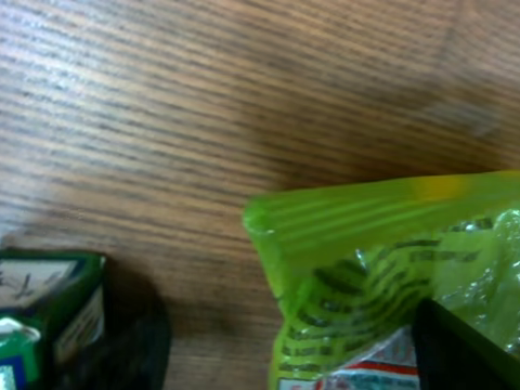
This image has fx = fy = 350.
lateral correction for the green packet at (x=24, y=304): left by 4.7 cm
